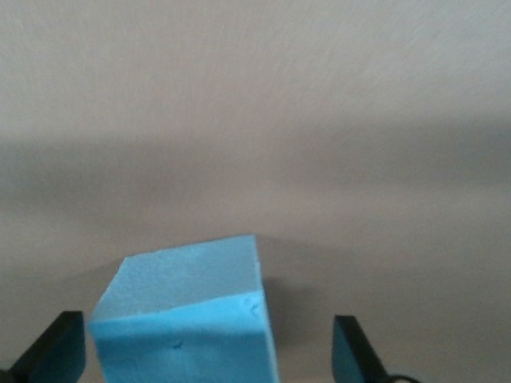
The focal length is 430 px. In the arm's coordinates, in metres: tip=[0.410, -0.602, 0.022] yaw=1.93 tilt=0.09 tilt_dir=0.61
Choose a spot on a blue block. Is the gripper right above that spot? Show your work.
Blue block: pixel (183, 350)
Spot straight below the gripper: (209, 340)
Error right in the image ≈ -0.006 m
Error up in the image ≈ 0.014 m (as if seen from straight overhead; perspective puts the point's pixel below the landing spot)
Image right, in the arm's axes = (cos(yaw), sin(yaw)) = (cos(1.93), sin(1.93)) = (-0.352, 0.936)
Image up, in the arm's axes = (-sin(yaw), cos(yaw)) = (-0.936, -0.352)
Move = error right · image right + error up · image up = -0.006 · (-0.352, 0.936) + 0.014 · (-0.936, -0.352) = (-0.011, -0.011) m
New position = tip + move = (0.410, -0.602) + (-0.011, -0.011) = (0.399, -0.613) m
Distance to move = √((-0.011)² + (-0.011)²) = 0.016 m
Lined up (within 0.02 m)? 0.016 < 0.02, so yes
